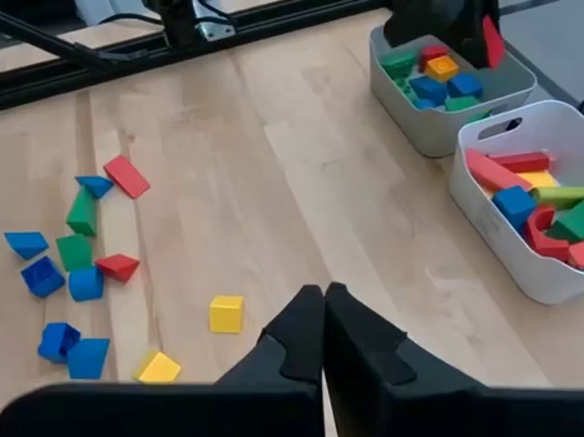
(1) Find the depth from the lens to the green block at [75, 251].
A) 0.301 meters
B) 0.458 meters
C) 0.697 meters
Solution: B
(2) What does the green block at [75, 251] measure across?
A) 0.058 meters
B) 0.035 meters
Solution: B
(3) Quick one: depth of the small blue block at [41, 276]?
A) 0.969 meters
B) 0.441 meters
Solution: B
